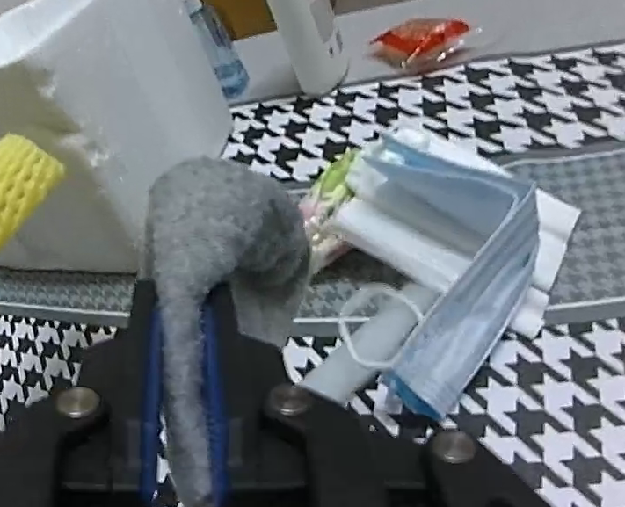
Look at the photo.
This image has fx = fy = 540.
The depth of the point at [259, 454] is 8 centimetres.
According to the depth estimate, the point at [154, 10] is 32 centimetres from the camera.
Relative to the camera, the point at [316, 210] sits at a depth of 28 centimetres.
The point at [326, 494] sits 6 centimetres from the camera.
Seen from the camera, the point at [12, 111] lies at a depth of 25 centimetres.
